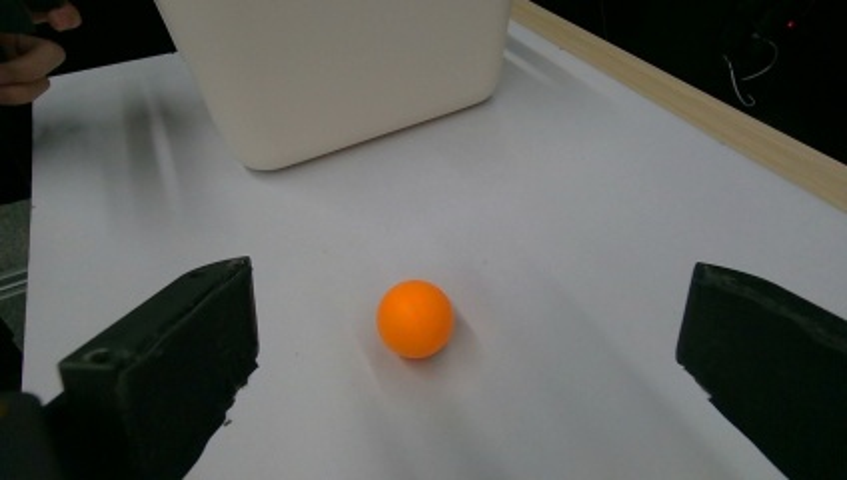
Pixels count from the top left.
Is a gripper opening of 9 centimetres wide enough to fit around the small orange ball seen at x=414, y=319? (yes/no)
Yes
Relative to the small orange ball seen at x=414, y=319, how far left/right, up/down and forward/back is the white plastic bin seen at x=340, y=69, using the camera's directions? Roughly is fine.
Left 5 centimetres, then up 16 centimetres, then forward 9 centimetres
